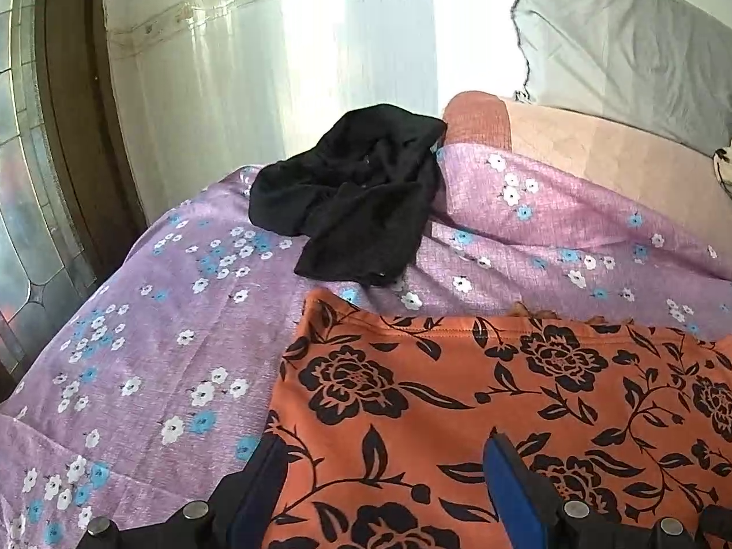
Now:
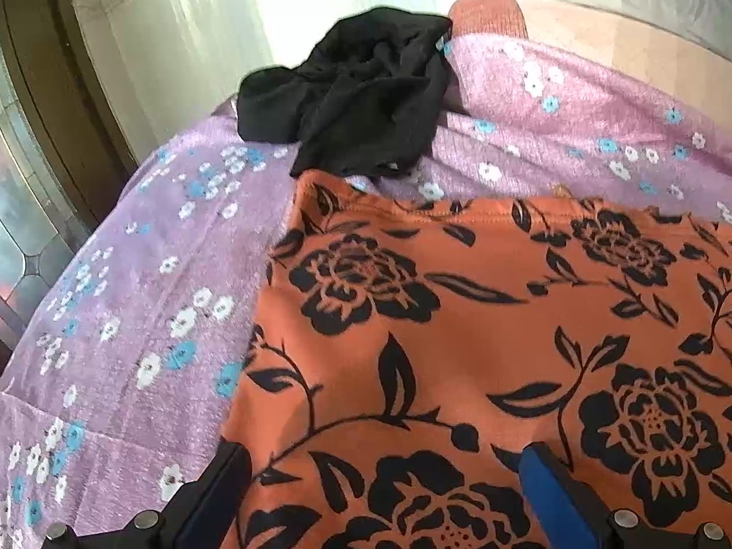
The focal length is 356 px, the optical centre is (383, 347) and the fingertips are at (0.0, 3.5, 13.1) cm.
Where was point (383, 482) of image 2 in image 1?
[361, 522]
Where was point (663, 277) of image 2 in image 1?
[590, 382]
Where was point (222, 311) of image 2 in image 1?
[238, 390]
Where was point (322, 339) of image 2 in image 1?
[323, 427]
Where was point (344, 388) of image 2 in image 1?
[338, 460]
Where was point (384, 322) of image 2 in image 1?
[368, 416]
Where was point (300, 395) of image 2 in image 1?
[307, 465]
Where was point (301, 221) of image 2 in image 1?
[308, 331]
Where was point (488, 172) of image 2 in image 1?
[461, 284]
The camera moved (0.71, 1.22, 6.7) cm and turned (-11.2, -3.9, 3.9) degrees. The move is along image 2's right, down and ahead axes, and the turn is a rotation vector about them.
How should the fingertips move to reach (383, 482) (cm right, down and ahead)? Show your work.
Match in image 1: (361, 522)
Lens distortion: too large to triangulate
Estimated depth ≈ 11.7 cm
Right of the camera ≈ 0.0 cm
Down from the camera ≈ 4.6 cm
From the fingertips = (right, down, depth) - fingertips = (0.0, 4.6, 11.7) - (0.0, 3.5, 13.1) = (0.0, 1.1, -1.4) cm
Would closing now pinch that exact spot? yes
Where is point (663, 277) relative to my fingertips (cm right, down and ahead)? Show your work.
Match in image 1: (590, 382)
Lens distortion: too large to triangulate
Estimated depth ≈ 16.6 cm
Right of the camera ≈ 17.3 cm
Down from the camera ≈ -4.4 cm
From the fingertips = (right, down, depth) - fingertips = (17.3, -4.4, 16.6) - (0.0, 3.5, 13.1) = (17.3, -7.9, 3.5) cm
Would closing now pinch that exact spot? no
